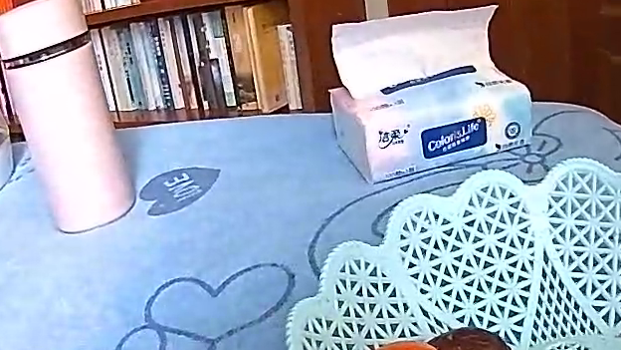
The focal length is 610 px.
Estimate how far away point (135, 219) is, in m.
0.411
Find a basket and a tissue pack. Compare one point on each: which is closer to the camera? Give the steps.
Basket: pixel (612, 281), depth ≈ 25.4 cm
Tissue pack: pixel (424, 97), depth ≈ 40.2 cm
Compare the depths: 25.4 < 40.2
Closer: basket
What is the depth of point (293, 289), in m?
0.309
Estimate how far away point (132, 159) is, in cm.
51.5
